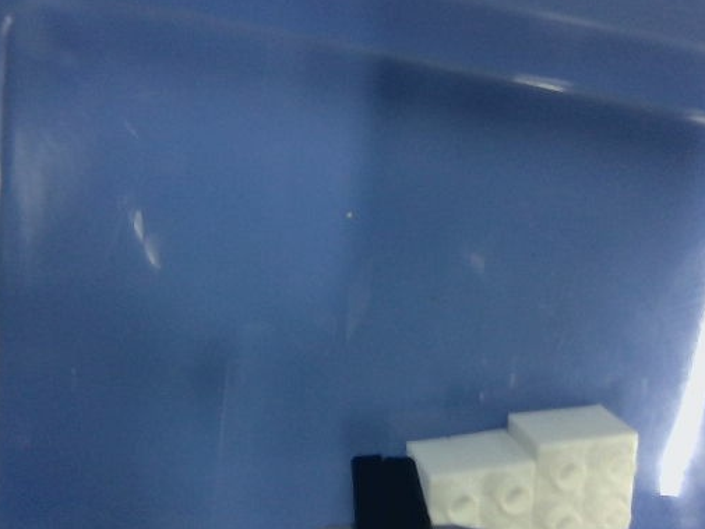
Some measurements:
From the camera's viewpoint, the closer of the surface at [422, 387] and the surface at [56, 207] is the surface at [56, 207].
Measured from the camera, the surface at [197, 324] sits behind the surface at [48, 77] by 0.022 m.
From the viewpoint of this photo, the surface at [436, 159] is 0.173 m away.
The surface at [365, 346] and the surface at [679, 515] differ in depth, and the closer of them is the surface at [365, 346].
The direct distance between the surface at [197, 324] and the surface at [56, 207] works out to 0.045 m.
